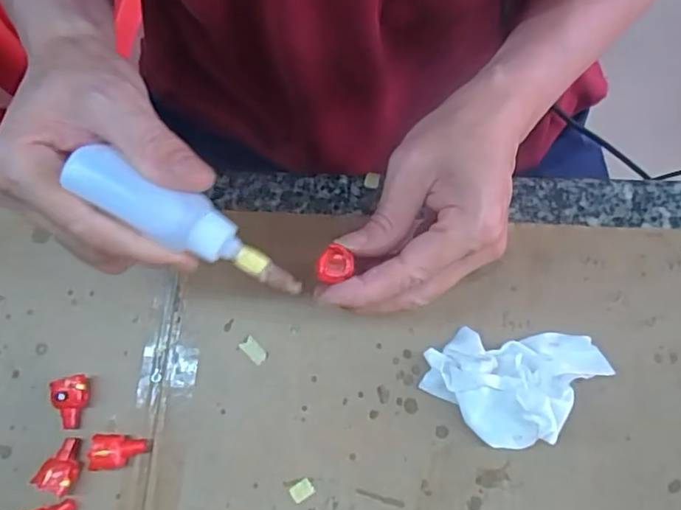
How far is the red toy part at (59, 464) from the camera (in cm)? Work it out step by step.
Edge pixels: (80, 439), (35, 487)
Real span ≈ 3.3 cm
Span in the image = √((80 − 35)² + (487 − 439)²) = 66 px
Focal length ≈ 590 px
Distance = focal length × real span / span in the image = 590 × 3.3 / 66 = 29.5 cm
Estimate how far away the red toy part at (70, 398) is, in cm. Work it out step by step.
Edge pixels: (71, 375), (71, 430)
Real span ≈ 2.8 cm
Span in the image = 430 − 375 = 55 px
Distance = focal length × real span / span in the image = 590 × 2.8 / 55 = 30.0 cm
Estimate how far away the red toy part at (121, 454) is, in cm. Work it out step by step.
Edge pixels: (87, 451), (149, 451)
Real span ≈ 3.1 cm
Span in the image = 149 − 87 = 62 px
Distance = focal length × real span / span in the image = 590 × 3.1 / 62 = 29.5 cm
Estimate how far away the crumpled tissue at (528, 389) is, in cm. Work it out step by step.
Edge pixels: (425, 361), (614, 373)
Real span ≈ 9.4 cm
Span in the image = √((614 − 425)² + (373 − 361)²) = 189 px
Distance = focal length × real span / span in the image = 590 × 9.4 / 189 = 29.3 cm
